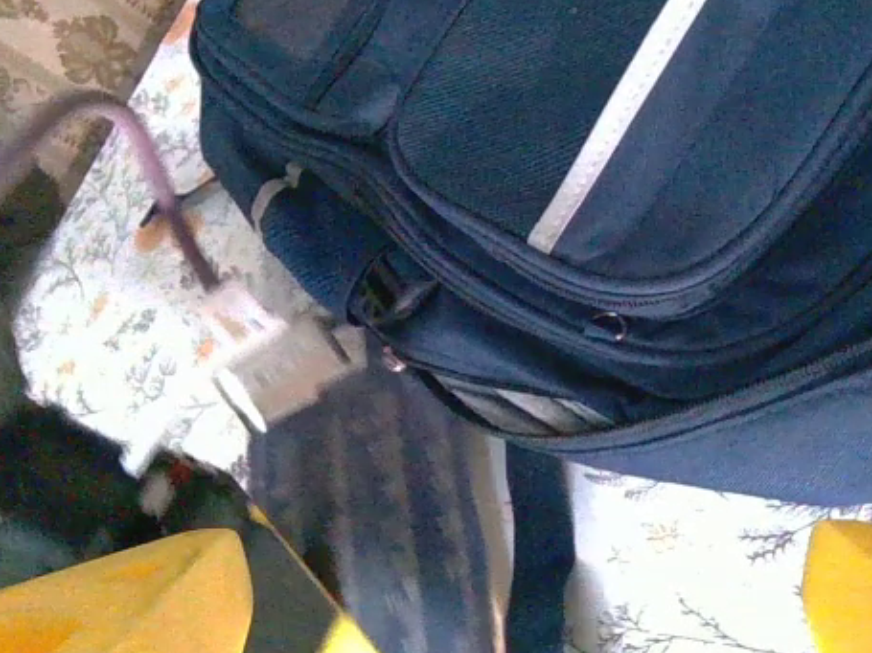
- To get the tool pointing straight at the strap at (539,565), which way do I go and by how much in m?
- Right 0.008 meters, down 0.145 meters.
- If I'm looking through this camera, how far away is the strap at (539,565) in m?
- ~0.279 meters.
